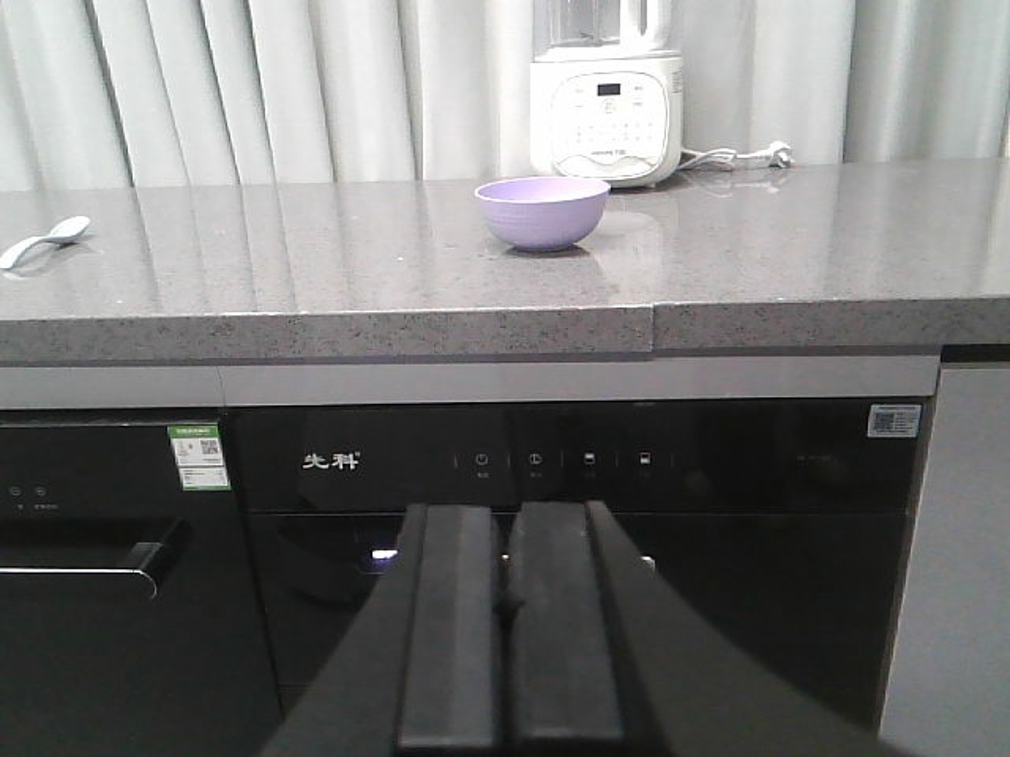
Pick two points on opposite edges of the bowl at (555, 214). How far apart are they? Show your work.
Actual span ≈ 11.3 cm
Edges: (483, 214), (600, 214)
Span in the image = 600 - 483 = 117 px
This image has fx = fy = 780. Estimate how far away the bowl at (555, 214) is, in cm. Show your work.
Depth = focal length × actual span / span in the image = 780 × 11.3 / 117 = 75.3 cm
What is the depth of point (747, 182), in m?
1.074
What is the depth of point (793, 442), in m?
0.663
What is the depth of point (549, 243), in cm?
75.6
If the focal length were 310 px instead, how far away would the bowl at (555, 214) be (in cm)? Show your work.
Depth = focal length × actual span / span in the image = 310 × 11.3 / 117 = 29.9 cm
